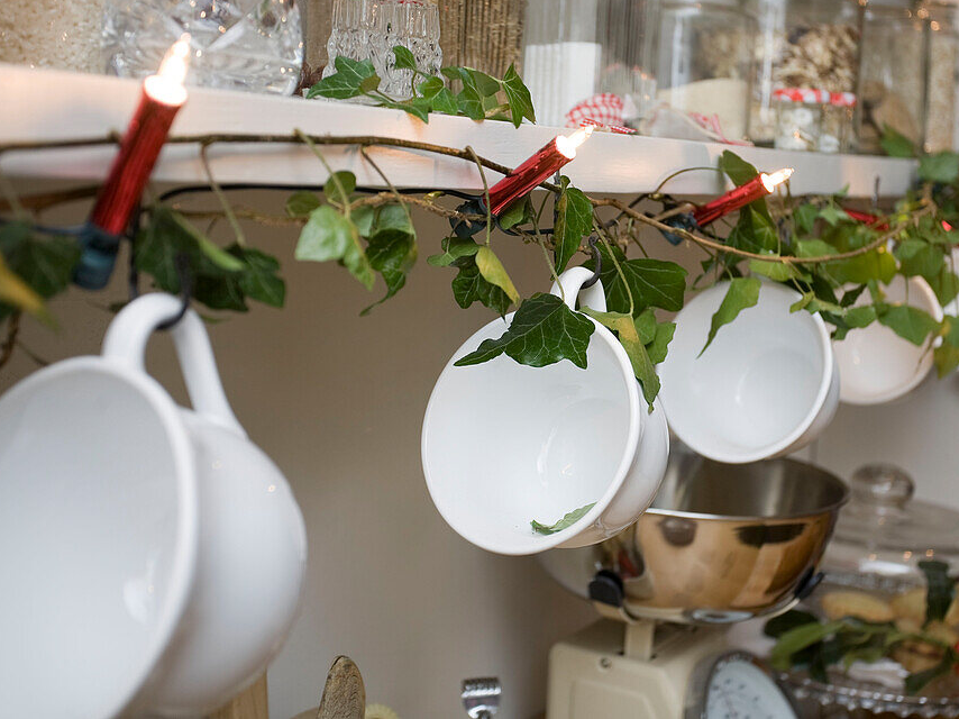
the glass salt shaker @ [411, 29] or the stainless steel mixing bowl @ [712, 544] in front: the glass salt shaker
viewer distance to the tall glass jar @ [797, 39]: 1.5 m
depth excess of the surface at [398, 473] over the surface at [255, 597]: 0.5 m
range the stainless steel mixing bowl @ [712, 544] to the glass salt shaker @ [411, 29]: 0.5 m
